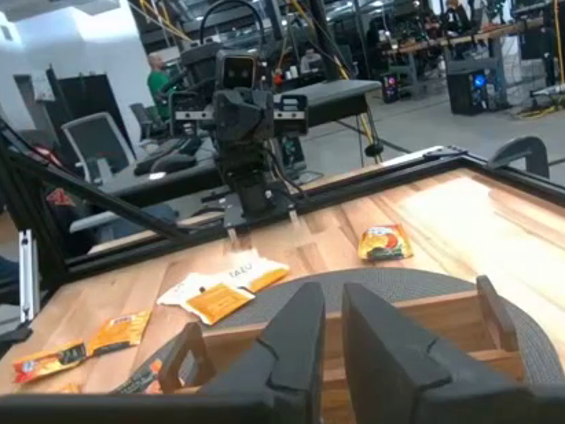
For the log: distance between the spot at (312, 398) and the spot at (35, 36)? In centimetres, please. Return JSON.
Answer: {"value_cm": 606.3}
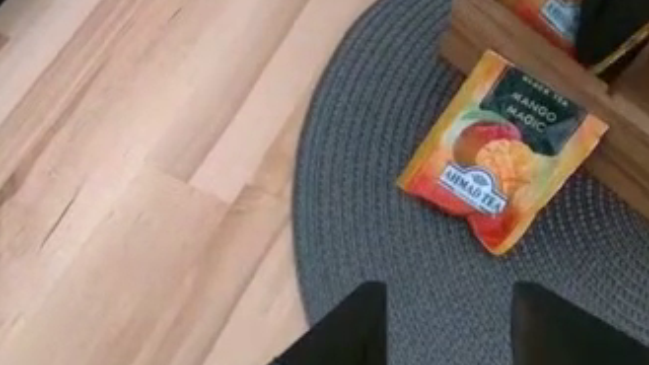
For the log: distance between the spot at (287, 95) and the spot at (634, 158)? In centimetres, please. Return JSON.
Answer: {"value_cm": 16.5}
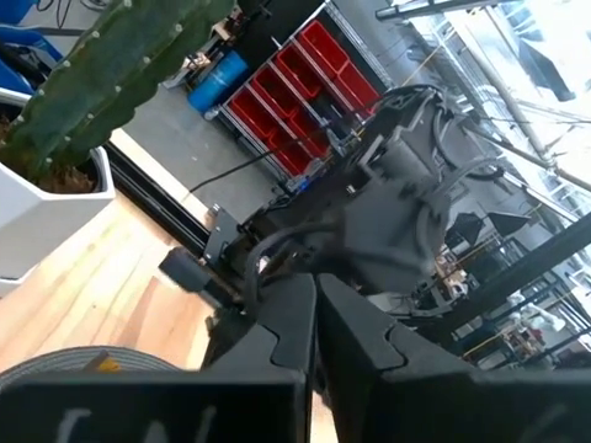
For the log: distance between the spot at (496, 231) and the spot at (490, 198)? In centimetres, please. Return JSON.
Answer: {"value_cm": 43.2}
